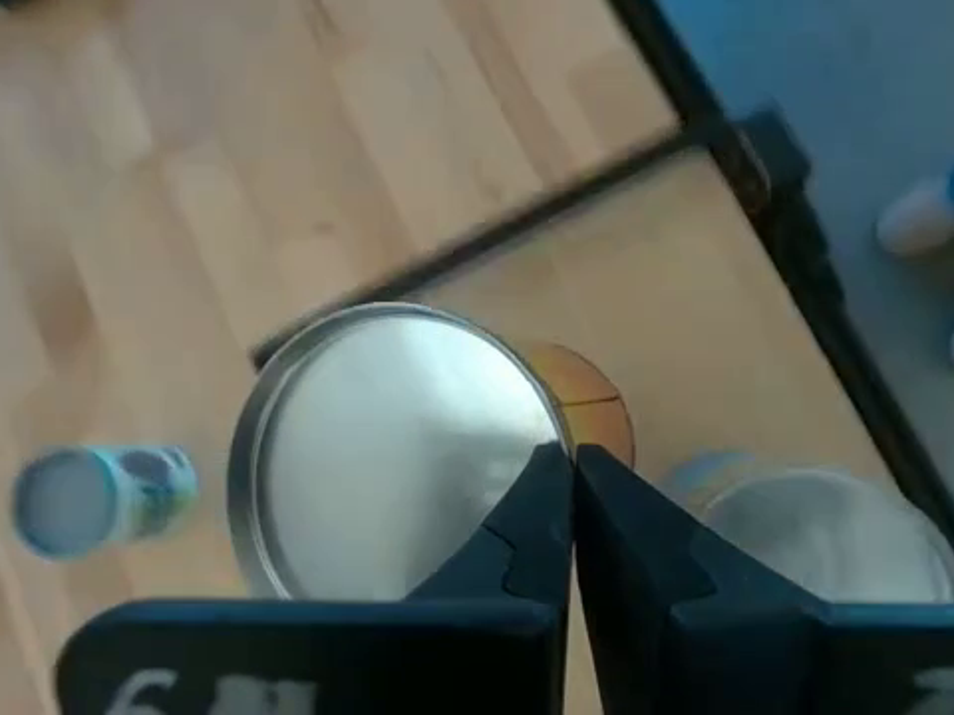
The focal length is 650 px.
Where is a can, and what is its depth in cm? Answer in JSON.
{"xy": [402, 414], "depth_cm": 12.5}
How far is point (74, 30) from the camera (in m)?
0.50
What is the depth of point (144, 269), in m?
0.47
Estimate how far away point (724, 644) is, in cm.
4.8
